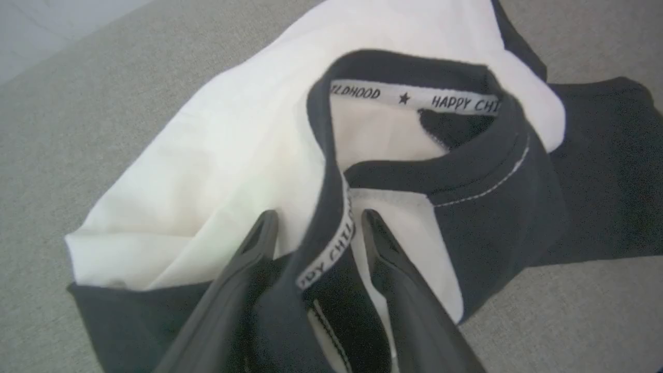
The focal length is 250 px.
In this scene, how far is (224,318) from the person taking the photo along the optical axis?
6.2 cm

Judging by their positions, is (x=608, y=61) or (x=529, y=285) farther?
(x=608, y=61)

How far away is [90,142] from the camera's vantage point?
18.7cm

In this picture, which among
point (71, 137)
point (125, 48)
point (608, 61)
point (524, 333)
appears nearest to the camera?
point (524, 333)

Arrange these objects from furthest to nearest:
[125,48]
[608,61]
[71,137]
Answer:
[125,48] > [71,137] > [608,61]

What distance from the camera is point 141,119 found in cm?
18.9

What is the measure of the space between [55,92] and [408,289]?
12.86 inches

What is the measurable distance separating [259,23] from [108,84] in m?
0.14

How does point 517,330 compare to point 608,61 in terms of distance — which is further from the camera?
point 608,61

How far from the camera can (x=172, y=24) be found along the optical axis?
0.23 metres

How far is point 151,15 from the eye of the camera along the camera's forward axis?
24.2cm

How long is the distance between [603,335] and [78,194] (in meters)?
0.34

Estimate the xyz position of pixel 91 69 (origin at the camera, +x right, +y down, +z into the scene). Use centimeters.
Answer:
(-21.7, -10.2, 22.3)

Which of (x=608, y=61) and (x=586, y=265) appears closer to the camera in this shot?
(x=586, y=265)

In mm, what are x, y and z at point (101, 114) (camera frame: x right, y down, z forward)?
(-182, -53, 197)

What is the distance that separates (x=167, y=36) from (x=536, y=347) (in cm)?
35.0

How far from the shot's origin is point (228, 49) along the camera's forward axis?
0.673 feet

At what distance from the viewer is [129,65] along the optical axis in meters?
0.22

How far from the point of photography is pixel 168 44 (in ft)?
0.72

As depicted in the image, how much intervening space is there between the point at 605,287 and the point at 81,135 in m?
0.37

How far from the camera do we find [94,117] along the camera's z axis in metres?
0.20

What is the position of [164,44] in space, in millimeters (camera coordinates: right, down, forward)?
(-145, -121, 220)
